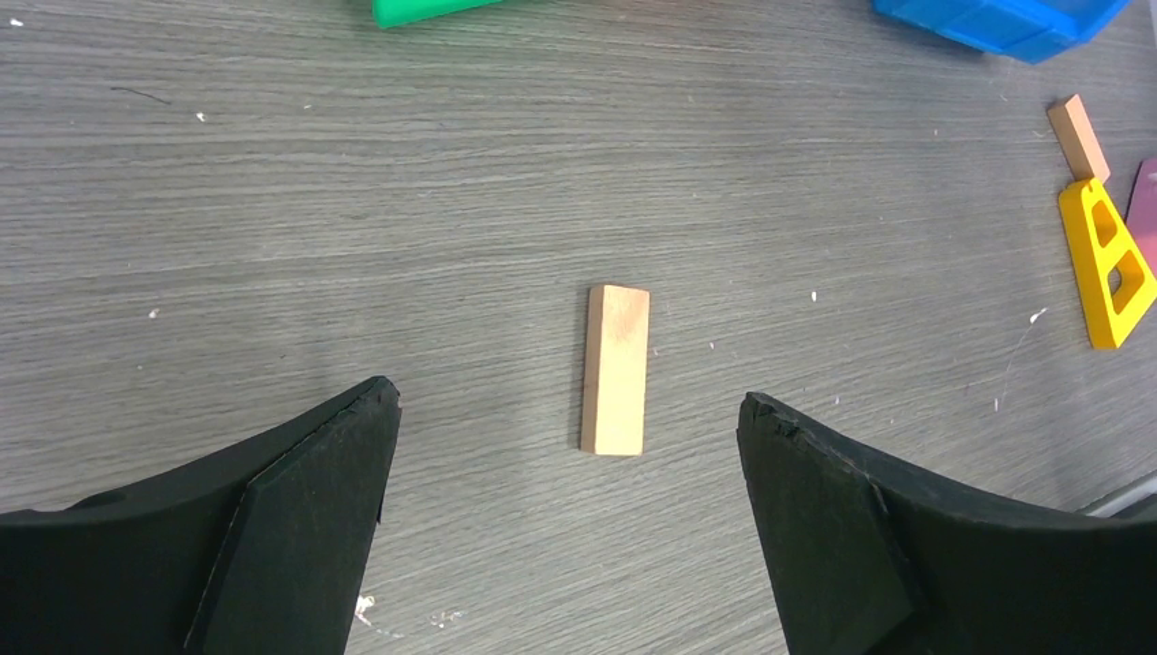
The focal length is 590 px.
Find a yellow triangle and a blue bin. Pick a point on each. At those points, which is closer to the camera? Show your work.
Yellow triangle: at (1103, 246), depth: about 46.7 cm
Blue bin: at (1026, 30), depth: about 37.7 cm
Compare the depths: 37.7 < 46.7
Closer to the camera: blue bin
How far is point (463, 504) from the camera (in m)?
0.241
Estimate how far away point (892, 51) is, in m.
0.390
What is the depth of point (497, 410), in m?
0.251
